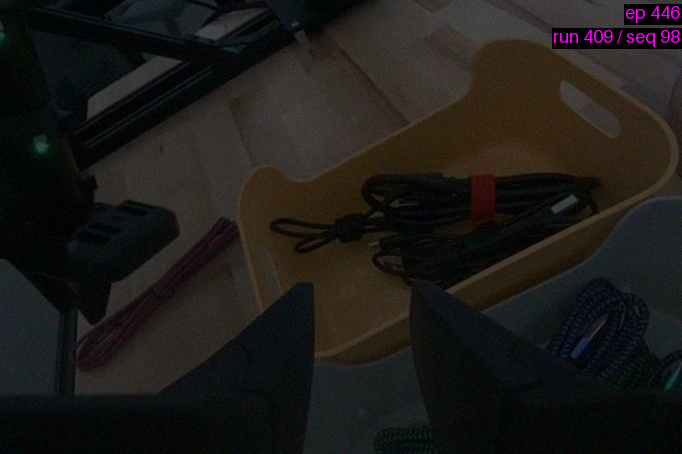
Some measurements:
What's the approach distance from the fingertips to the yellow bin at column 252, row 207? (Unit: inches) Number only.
7
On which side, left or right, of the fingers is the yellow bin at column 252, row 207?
left
